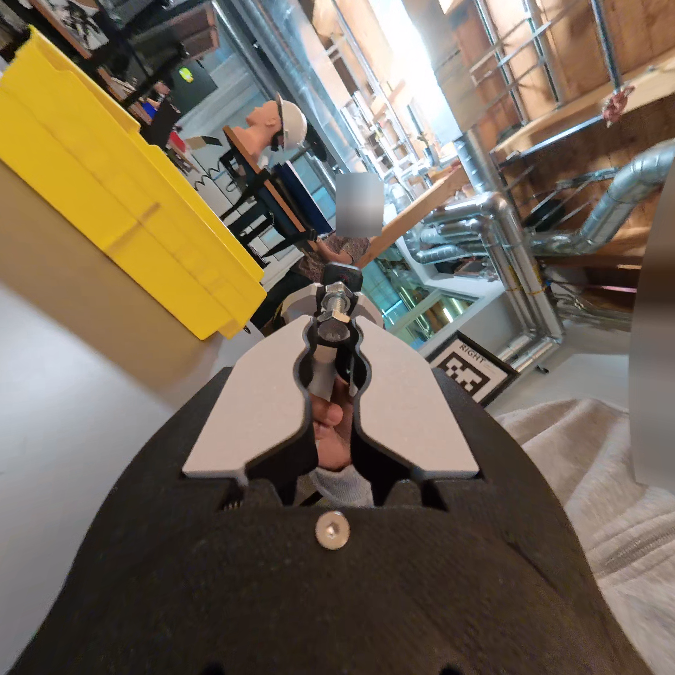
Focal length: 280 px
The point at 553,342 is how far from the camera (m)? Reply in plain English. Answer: In this image, the depth of the point at 553,342 is roughly 2.825 meters.
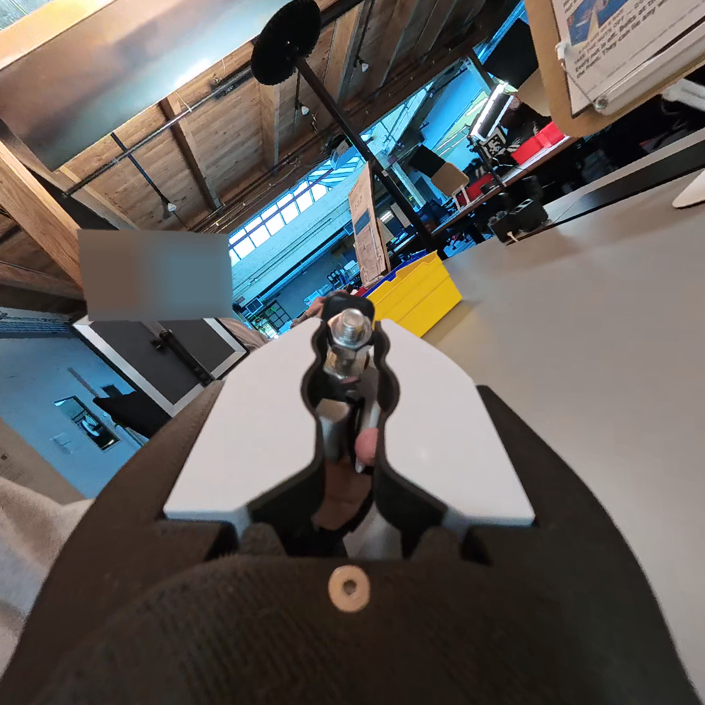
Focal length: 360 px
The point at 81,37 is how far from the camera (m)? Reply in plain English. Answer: In this image, the depth of the point at 81,37 is roughly 1.955 meters.
